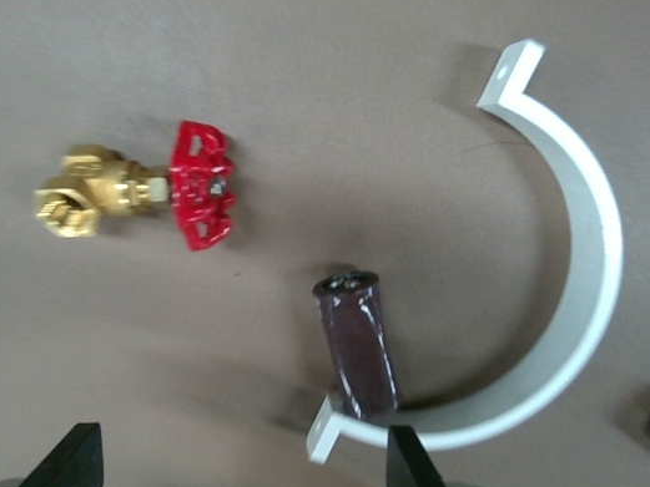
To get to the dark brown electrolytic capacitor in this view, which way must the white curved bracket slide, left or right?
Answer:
Left
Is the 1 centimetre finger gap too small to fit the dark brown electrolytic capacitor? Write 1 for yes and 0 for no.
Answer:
1
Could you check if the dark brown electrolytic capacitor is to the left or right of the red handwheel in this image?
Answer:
Right
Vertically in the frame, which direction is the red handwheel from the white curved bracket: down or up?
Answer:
Up
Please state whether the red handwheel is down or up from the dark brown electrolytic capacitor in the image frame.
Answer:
Up
